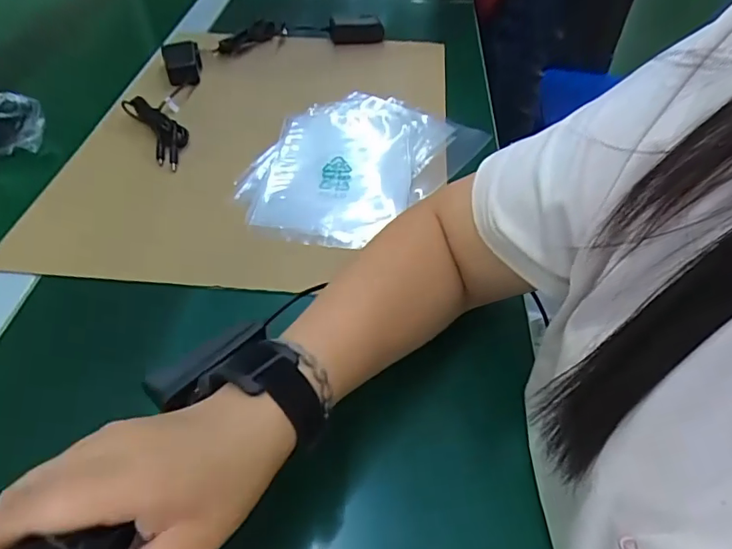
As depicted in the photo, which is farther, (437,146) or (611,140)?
(437,146)

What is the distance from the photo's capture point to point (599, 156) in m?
0.228

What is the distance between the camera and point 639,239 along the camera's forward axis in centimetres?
20.7

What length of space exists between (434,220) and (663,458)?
18.4 centimetres

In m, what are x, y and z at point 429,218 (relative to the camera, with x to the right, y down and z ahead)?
(0.040, -0.036, 0.338)

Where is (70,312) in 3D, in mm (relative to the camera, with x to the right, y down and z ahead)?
(-256, 33, 458)

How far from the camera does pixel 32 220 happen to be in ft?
1.704

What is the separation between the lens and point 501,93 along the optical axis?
0.939m

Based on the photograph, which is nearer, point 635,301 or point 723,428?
point 723,428

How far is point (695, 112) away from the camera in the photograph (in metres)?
0.190

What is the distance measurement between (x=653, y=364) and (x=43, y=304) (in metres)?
0.457

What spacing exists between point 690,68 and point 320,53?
64.5cm

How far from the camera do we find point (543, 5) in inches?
37.00

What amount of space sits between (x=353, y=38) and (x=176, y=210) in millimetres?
385

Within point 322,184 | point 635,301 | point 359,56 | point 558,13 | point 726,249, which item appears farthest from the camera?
point 558,13

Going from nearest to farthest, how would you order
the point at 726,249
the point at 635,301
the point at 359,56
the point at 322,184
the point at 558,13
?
the point at 726,249, the point at 635,301, the point at 322,184, the point at 359,56, the point at 558,13

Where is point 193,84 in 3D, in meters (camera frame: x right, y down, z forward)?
(-0.224, -0.248, 0.690)

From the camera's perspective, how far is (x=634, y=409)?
21.2 centimetres

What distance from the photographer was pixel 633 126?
21.5 centimetres

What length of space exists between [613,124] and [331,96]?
69.3 cm

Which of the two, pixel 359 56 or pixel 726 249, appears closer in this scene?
pixel 726 249

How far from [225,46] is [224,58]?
0.085 ft

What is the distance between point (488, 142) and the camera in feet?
1.907
